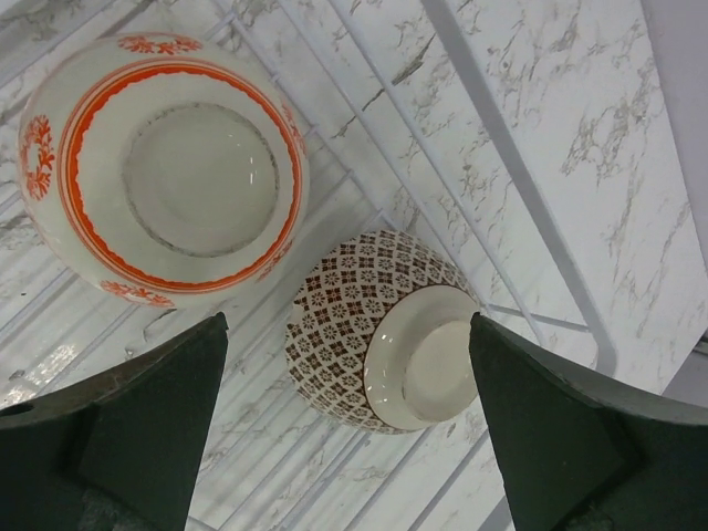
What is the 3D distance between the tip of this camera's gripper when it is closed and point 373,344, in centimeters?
5.2

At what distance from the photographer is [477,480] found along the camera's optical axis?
1.252 ft

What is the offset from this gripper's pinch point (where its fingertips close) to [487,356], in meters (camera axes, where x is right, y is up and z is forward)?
(0.043, -0.007, -0.017)

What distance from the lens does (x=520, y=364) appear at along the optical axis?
10.6cm

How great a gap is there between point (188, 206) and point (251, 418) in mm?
163

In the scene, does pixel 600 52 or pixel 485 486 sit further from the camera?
pixel 485 486

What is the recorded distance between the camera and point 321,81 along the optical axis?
0.752ft

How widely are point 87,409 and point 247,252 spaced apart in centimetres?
8.9

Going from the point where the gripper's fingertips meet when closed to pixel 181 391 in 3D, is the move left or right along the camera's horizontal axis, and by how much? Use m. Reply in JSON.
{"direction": "left", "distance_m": 0.042}

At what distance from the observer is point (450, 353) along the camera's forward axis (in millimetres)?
200

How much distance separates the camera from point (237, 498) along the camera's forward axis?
26.6cm

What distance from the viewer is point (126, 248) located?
141 mm

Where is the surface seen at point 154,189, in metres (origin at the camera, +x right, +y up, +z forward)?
(-0.060, 0.023, 0.130)

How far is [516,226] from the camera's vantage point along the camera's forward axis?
1.075ft

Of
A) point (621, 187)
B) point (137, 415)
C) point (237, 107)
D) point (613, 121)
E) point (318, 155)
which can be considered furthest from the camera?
point (621, 187)

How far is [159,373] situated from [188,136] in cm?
7.3

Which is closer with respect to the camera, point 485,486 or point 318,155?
point 318,155

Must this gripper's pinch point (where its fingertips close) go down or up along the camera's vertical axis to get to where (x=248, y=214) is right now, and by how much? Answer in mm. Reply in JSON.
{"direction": "up", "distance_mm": 39}

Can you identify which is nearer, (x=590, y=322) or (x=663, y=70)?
(x=590, y=322)

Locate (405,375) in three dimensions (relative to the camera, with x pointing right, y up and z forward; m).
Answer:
(0.024, -0.048, 0.192)

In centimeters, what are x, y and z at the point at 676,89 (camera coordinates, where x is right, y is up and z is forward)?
(28.1, 15.4, 37.0)

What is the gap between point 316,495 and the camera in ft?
0.960

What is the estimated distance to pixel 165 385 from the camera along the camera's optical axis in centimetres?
10.1

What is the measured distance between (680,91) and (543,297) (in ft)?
0.704

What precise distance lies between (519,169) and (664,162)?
0.347 m

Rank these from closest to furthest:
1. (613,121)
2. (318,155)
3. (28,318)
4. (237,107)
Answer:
1. (237,107)
2. (28,318)
3. (318,155)
4. (613,121)

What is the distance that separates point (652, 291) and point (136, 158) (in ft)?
1.655
